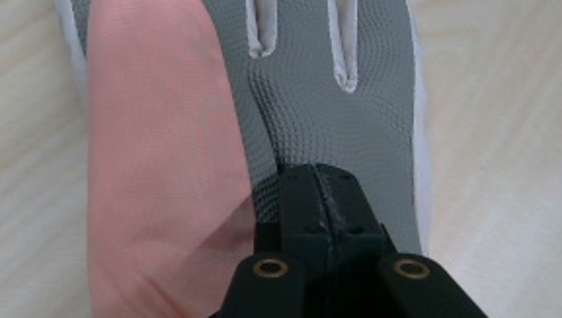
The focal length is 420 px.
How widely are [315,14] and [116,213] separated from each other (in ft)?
0.31

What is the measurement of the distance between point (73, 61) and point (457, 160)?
134 mm

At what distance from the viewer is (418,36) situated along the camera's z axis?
172 millimetres

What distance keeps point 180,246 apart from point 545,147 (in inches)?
5.60

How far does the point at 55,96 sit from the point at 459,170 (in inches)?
5.69

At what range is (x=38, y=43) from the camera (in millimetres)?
148

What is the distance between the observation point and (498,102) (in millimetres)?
167

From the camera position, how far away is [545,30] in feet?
0.60

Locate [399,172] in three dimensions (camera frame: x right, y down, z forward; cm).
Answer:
(3.6, 0.4, 12.8)

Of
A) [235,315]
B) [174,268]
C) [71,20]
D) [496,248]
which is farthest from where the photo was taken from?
[496,248]

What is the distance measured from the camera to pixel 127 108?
0.376ft

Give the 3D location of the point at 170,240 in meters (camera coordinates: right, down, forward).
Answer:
(-0.027, 0.020, 0.103)

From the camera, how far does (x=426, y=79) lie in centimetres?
16.6

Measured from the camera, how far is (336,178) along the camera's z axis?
0.345 ft

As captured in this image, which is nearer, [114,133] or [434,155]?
[114,133]

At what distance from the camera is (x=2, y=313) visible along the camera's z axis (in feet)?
0.39

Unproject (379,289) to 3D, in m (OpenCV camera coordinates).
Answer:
(0.016, 0.022, 0.070)

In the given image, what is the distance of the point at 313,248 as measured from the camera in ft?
0.26

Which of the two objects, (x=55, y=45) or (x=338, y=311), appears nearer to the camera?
(x=338, y=311)

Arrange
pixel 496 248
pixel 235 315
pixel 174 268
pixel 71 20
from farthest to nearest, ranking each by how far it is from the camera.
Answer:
pixel 496 248 > pixel 71 20 > pixel 174 268 > pixel 235 315

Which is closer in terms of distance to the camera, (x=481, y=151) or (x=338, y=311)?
(x=338, y=311)

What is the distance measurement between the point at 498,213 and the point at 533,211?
0.046 ft
